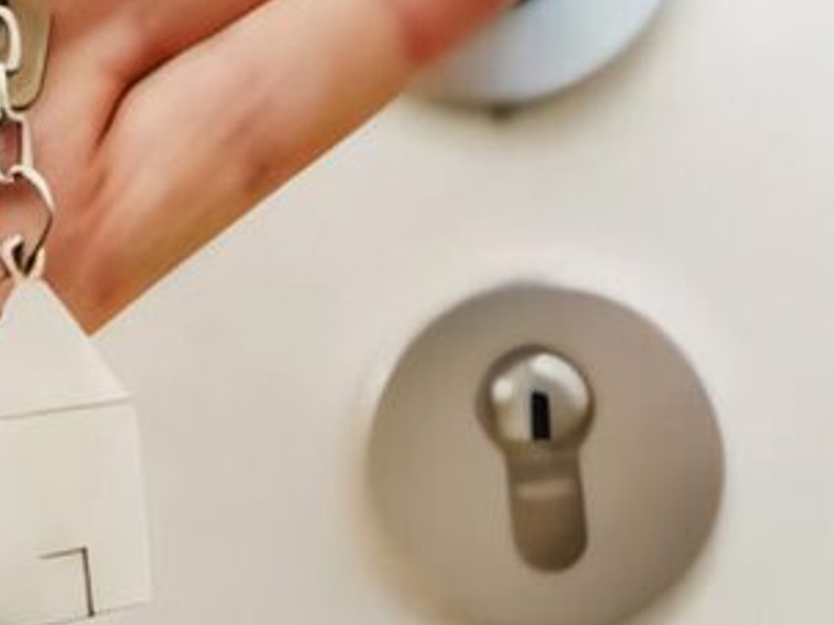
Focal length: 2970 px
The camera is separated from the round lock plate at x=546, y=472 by 386 millimetres.
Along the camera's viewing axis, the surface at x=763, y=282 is 393 millimetres out.
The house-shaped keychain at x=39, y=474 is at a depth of 329 millimetres.
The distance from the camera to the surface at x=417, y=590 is 392 millimetres.
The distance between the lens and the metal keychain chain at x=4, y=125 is 368 millimetres.
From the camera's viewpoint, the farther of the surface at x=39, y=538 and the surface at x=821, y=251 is the surface at x=821, y=251.
